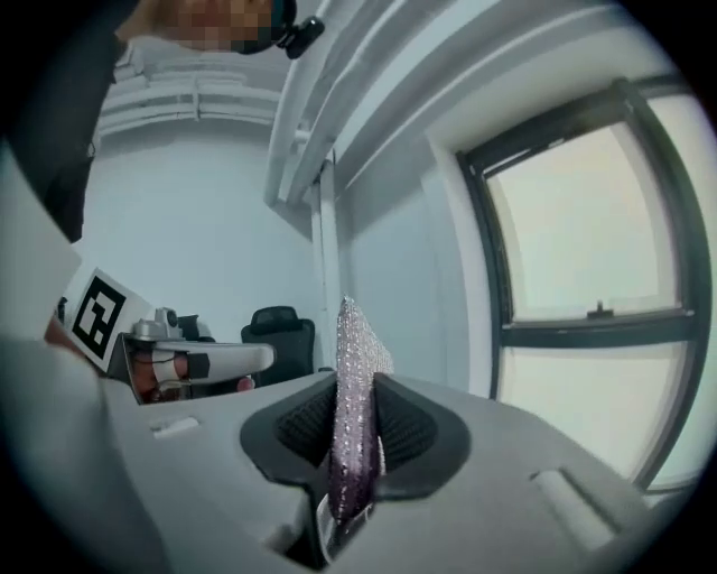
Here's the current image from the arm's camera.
the sparkly sponge @ (353, 371) distance from lens: 9.9 centimeters
range to pixel (296, 350): 109.6 centimeters
depth of pixel (233, 214): 108.9 centimeters
farther from lens, pixel (336, 385) or pixel (243, 163): Pixel (243, 163)
pixel (261, 320) depth value: 103.9 centimeters
